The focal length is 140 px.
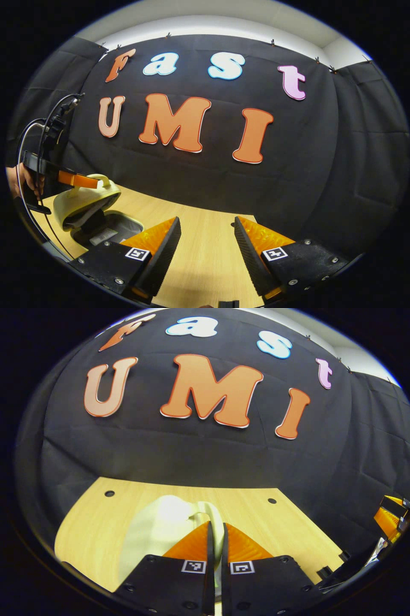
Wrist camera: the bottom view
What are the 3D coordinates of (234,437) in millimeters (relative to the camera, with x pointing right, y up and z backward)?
(129, 125, -598)

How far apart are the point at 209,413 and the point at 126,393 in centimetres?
36.6

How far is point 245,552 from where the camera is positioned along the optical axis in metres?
0.07

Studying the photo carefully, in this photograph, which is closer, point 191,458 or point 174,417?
point 174,417

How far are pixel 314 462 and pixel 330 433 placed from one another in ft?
0.75

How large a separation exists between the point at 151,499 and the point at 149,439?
1.004 feet

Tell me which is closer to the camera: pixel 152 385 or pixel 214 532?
pixel 214 532

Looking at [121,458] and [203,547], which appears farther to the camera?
[121,458]

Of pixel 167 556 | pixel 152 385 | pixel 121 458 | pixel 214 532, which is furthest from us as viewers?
pixel 121 458

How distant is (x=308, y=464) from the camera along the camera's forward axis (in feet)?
2.06

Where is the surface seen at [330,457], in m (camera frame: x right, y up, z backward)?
(0.726, 0.040, -0.550)

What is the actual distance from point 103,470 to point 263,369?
3.205 feet

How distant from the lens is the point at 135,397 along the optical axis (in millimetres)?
443

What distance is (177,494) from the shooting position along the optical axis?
0.64 meters

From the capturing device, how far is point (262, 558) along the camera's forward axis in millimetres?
64

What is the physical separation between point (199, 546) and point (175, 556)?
2.3cm

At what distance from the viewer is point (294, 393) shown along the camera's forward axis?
1.640 feet

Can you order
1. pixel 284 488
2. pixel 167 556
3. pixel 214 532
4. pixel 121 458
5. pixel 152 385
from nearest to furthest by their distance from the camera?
pixel 167 556 < pixel 214 532 < pixel 152 385 < pixel 121 458 < pixel 284 488

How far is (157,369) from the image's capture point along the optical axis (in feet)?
1.29

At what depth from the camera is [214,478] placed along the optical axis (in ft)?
2.29

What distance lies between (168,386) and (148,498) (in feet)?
1.81

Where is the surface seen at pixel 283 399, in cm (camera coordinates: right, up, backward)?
(37.6, 35.2, -52.8)

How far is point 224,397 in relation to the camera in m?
0.49
